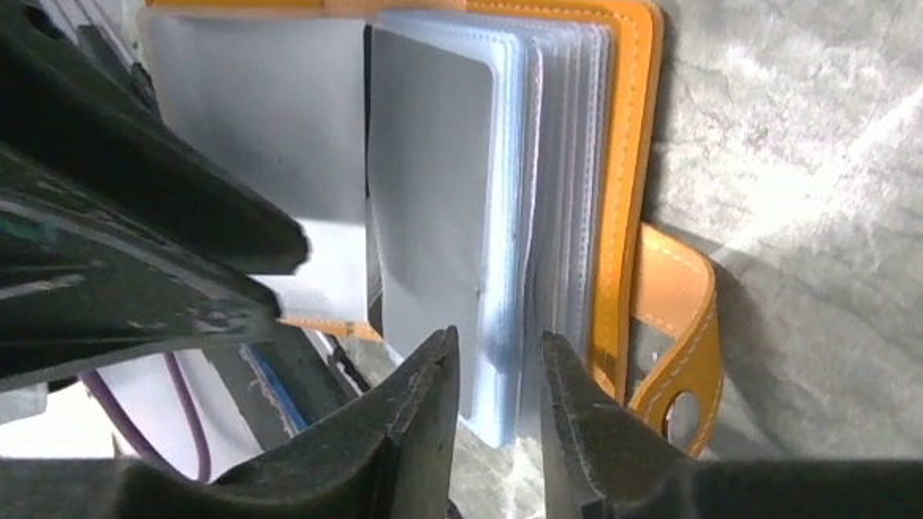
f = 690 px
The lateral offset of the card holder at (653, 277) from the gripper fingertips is 3 cm right.
